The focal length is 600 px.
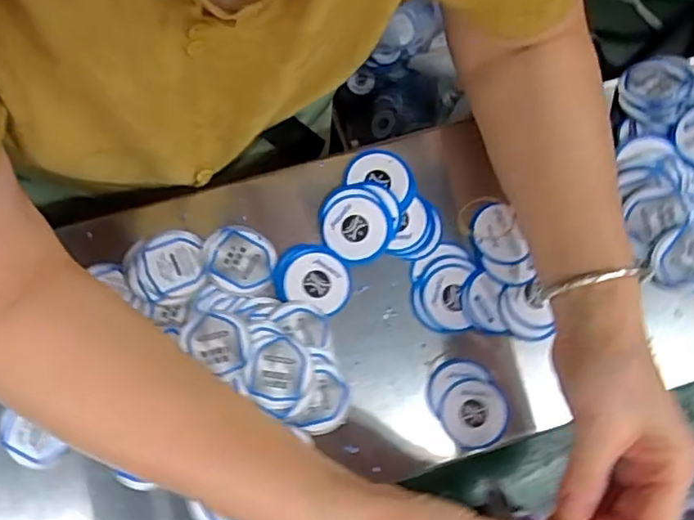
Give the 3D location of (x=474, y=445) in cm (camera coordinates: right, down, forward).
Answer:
(8.9, 13.0, 42.3)

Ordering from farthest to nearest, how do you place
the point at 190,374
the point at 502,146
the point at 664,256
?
the point at 664,256 → the point at 502,146 → the point at 190,374

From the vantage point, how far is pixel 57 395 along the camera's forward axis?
0.931 ft

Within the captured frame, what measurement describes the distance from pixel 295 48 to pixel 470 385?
9.97 inches

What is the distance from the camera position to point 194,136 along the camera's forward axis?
394 mm

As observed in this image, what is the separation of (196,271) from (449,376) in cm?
19.2

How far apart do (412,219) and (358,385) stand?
0.124m

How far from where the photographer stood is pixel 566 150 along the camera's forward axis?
0.365 meters

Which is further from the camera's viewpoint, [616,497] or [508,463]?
[508,463]

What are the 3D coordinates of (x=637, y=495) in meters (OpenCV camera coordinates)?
(0.148, 0.120, 0.309)

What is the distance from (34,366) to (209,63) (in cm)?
19.4

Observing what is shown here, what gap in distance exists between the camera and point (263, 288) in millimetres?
422

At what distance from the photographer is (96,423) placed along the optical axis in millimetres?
289

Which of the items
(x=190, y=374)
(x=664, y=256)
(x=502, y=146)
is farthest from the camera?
(x=664, y=256)

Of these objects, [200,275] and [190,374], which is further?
[200,275]

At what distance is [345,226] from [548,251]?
140 mm

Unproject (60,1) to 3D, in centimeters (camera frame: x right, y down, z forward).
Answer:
(-11.3, -10.2, 23.7)

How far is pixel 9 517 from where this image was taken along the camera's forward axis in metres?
0.395

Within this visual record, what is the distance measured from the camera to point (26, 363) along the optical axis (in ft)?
0.917

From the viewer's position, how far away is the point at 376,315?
43.2 cm

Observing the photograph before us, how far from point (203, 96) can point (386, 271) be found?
6.80 inches

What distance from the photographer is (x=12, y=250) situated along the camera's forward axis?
0.271 meters
